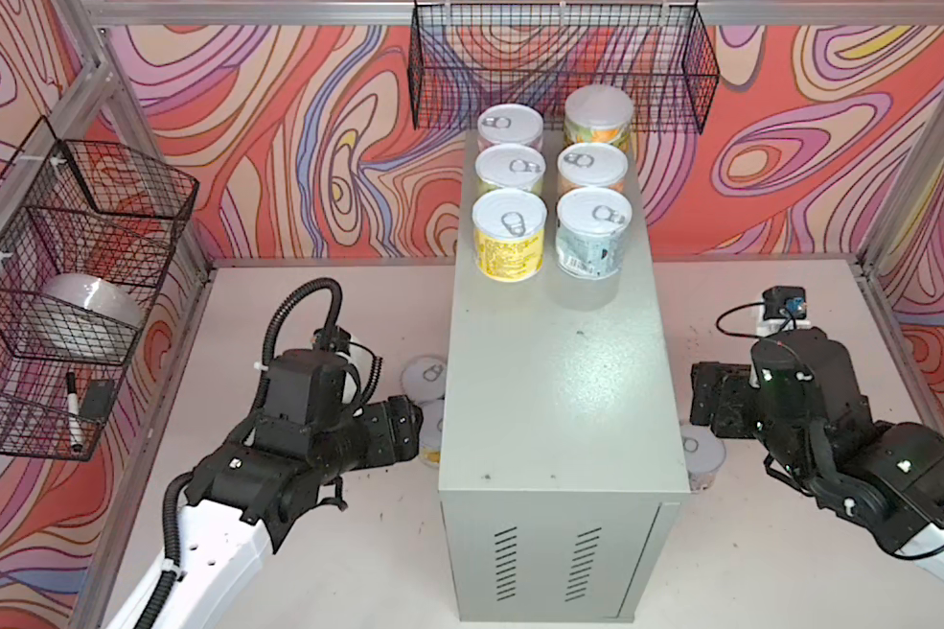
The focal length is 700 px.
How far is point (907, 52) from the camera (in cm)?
100.3
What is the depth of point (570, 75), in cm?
103.7
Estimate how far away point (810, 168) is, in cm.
115.7
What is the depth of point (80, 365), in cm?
78.5
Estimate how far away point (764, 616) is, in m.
0.86
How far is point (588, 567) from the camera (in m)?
0.71
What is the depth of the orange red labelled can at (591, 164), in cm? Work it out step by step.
Edge pixels: (556, 164), (626, 164)
Physical span: about 7.6 cm
Span in the image = 626 - 556 = 70 px
Depth = focal length * physical span / span in the image = 700 * 7.6 / 70 = 76.0 cm
